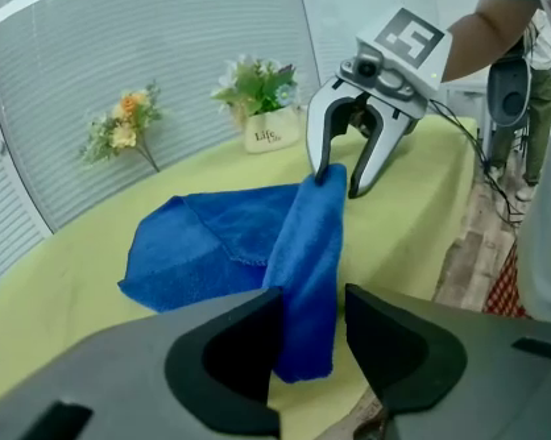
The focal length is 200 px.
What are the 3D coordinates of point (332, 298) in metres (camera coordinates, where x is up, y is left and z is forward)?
(-0.045, -0.031, 0.107)

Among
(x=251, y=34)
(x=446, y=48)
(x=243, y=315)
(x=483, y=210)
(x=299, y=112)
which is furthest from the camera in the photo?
(x=483, y=210)

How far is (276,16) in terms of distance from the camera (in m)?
0.51

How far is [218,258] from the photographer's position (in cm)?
15.7

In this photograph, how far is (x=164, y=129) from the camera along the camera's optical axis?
0.52 meters

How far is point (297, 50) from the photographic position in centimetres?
60.7

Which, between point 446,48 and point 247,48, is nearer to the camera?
point 446,48

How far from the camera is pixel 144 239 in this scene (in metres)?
0.20

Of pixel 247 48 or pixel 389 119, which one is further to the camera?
pixel 247 48

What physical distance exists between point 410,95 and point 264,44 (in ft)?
2.17

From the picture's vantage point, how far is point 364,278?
118mm

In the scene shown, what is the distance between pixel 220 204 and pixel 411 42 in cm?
25.8

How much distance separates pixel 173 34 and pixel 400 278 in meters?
0.75

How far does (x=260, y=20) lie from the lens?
0.49 meters

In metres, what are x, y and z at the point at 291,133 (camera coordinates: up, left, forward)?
(0.176, -0.030, 0.382)

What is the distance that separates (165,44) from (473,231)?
1.68 m

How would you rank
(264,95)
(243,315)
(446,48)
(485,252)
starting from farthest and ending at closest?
(485,252), (264,95), (446,48), (243,315)

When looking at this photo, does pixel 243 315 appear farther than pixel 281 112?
No

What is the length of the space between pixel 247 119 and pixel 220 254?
0.30 meters

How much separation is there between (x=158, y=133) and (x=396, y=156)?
60.5 cm

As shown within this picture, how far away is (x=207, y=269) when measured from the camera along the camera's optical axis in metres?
0.16

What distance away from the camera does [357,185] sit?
0.17 meters

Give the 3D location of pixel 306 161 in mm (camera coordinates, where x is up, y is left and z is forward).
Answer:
(92, -47, 299)
